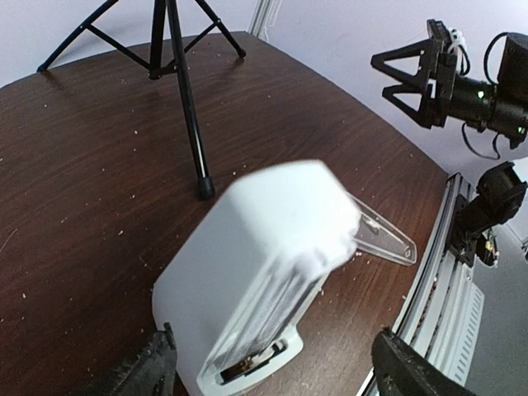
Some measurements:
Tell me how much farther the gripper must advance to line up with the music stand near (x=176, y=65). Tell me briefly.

About 25.8 centimetres along the axis.

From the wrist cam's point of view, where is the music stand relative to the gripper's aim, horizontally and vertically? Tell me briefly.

11.5 centimetres left and 11.6 centimetres up.

